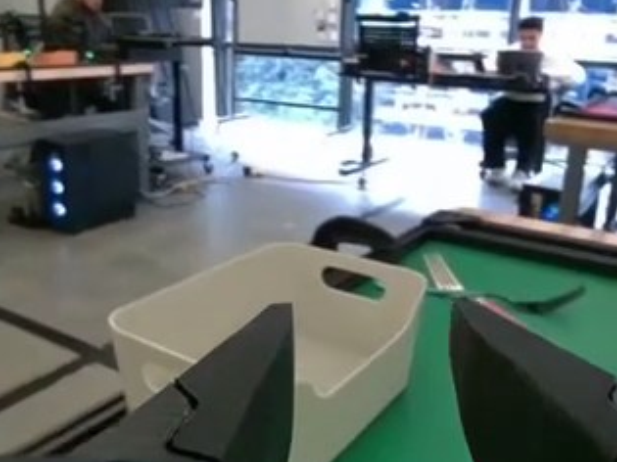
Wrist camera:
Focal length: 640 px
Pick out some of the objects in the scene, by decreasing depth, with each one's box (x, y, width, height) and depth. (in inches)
laptop: [498, 49, 47, 31], 166.3 in
black computer tower: [33, 129, 108, 104], 138.0 in
metal fork: [423, 253, 96, 70], 26.7 in

